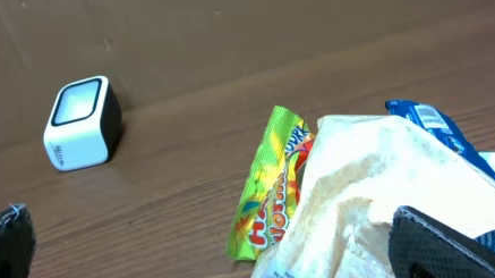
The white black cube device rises 86 millimeters from the table.
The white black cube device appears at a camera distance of 499 millimeters.
